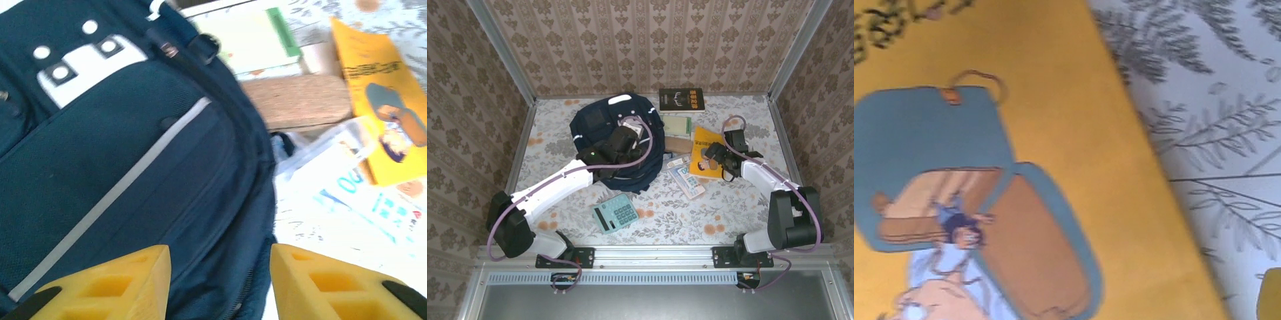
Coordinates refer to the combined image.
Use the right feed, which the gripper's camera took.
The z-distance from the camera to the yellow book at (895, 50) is 6.1 in.
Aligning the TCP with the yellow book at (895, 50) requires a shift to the left.
